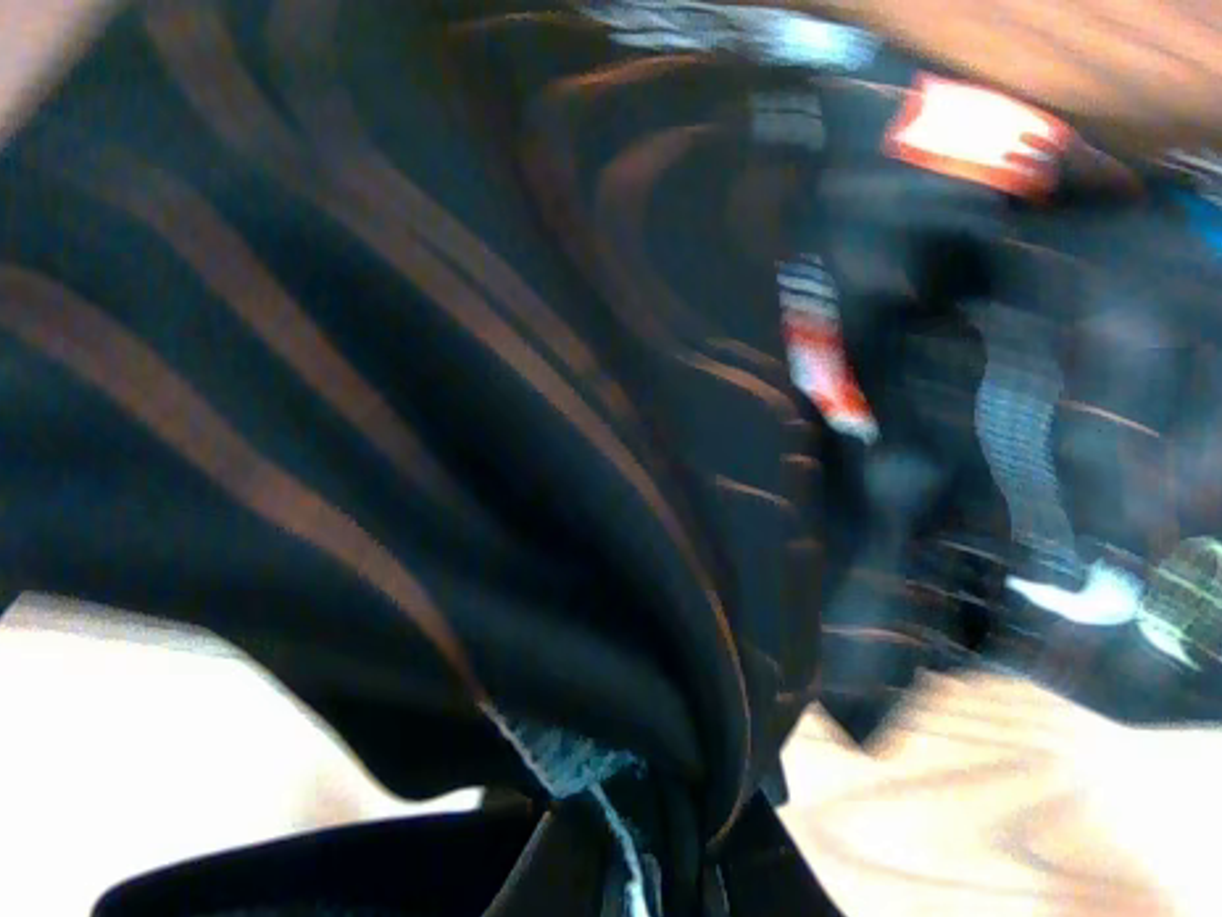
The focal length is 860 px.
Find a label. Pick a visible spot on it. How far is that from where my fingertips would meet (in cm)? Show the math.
Where the fingertips would meet: pixel (652, 779), depth ≈ 9.5 cm
Label: pixel (965, 133), depth ≈ 20.1 cm
Ahead = object depth - fingertip depth = 20.1 - 9.5 = 10.6 cm
Right of the fingertips ≈ 7.3 cm
Down from the fingertips ≈ -11.5 cm
Distance = sqrt(ahead^2 + right^2 + down^2) = sqrt(10.6^2 + 7.3^2 + (-11.5)^2) = 17.3 cm
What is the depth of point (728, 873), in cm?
6.3
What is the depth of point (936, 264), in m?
0.211
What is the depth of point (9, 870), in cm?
25.6
